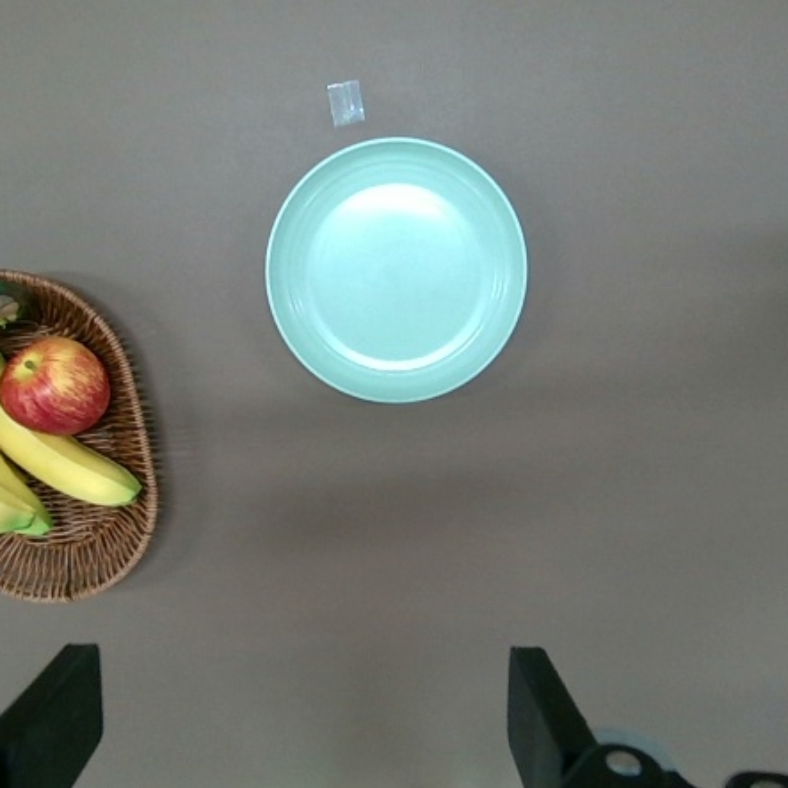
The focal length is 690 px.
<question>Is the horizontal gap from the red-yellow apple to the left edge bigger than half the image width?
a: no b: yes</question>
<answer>a</answer>
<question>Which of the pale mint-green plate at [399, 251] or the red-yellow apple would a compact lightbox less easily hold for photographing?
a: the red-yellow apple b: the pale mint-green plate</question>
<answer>b</answer>
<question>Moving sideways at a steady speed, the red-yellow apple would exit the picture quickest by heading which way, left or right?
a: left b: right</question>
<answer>a</answer>
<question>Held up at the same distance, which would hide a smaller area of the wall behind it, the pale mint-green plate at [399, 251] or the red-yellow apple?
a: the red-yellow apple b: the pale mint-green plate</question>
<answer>a</answer>
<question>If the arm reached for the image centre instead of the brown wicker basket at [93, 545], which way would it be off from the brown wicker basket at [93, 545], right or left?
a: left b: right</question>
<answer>b</answer>
